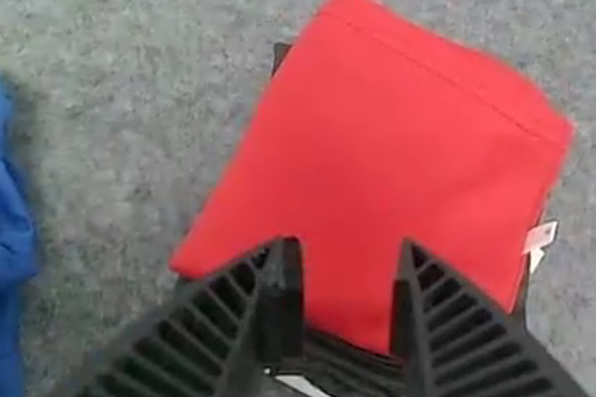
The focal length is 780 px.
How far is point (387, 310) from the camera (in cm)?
32.1
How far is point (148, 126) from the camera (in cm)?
38.4
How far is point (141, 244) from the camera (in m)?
0.355
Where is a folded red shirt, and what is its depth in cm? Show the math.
Location: (375, 153)
Edge pixels: (251, 125), (521, 252)
Size in the image = √((521 - 251)² + (252 - 125)²) = 298 px
Physical size ≈ 13.4 cm
Distance = focal length × physical size / size in the image = 780 × 13.4 / 298 = 35.1 cm
